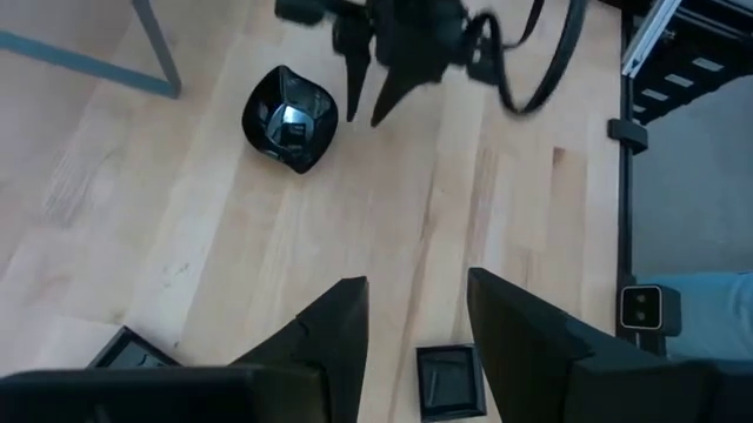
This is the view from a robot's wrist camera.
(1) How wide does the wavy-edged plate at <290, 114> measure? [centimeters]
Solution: 8.1 cm
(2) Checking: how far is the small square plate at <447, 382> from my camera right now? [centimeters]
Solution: 34.1 cm
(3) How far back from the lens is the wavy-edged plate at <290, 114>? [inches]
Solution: 13.5 in
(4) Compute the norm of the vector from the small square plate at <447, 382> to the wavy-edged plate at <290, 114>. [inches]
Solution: 11.0 in
